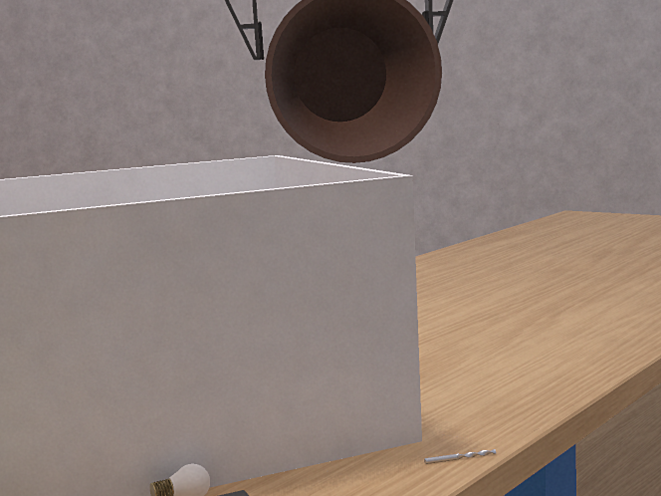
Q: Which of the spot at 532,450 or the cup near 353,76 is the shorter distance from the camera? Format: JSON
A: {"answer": "cup near 353,76"}
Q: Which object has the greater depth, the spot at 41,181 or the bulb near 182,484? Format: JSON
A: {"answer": "spot at 41,181"}
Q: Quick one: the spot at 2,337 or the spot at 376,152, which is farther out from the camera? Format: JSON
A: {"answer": "spot at 2,337"}
